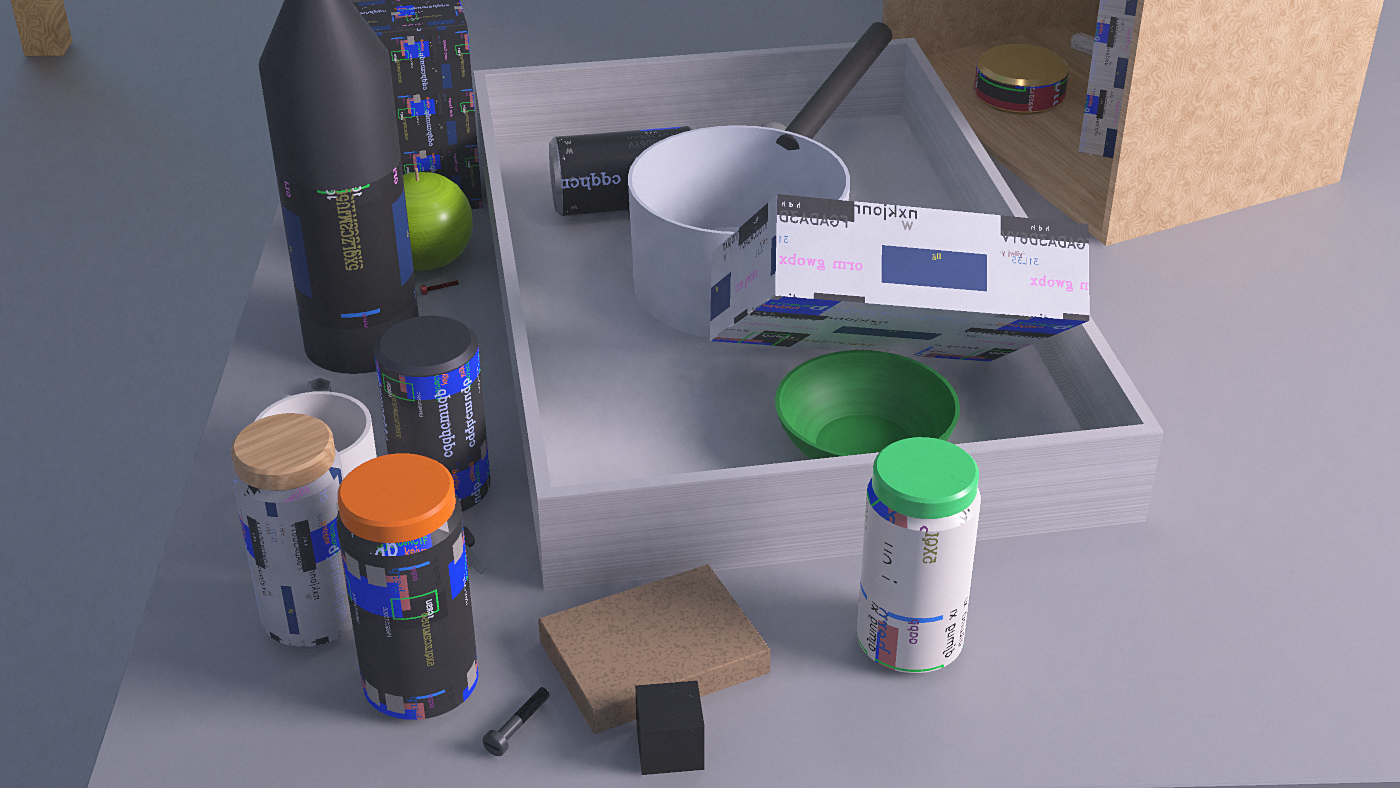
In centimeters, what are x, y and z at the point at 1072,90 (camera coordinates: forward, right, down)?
(166.1, 35.3, -28.7)

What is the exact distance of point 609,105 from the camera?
1.575 metres

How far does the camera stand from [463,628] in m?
0.997

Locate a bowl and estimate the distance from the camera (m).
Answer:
(863, 403), 1.250 m

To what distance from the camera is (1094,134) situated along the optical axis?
154.6 centimetres

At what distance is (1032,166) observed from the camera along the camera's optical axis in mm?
1541

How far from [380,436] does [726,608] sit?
314 millimetres

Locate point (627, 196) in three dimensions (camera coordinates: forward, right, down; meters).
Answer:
(1.454, -0.060, -0.164)

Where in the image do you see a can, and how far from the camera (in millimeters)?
(436, 399), 1107 millimeters

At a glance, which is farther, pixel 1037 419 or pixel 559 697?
pixel 1037 419

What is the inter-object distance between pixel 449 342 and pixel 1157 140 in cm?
62.4

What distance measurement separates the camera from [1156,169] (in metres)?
1.424

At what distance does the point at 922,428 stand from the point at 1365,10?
1.818 feet

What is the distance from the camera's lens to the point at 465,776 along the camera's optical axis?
3.231 feet

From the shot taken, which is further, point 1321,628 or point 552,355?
point 552,355

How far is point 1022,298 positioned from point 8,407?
193.3 centimetres

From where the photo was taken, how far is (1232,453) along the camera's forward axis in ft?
4.010

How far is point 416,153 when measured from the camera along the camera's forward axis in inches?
57.21

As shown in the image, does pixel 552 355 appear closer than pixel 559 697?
No
